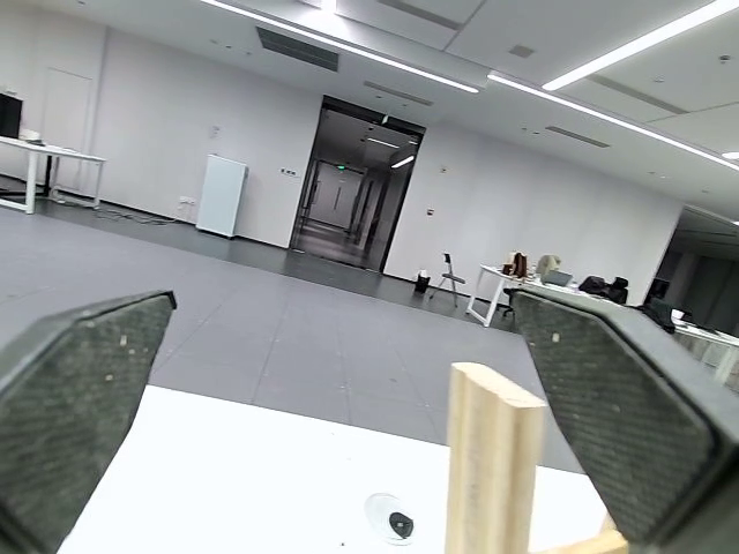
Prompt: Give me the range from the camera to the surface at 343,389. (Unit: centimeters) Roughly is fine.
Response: approx. 195 centimeters

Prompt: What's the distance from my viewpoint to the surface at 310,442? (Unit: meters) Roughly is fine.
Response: approx. 0.43 meters

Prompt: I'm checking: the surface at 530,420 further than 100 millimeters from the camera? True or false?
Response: true

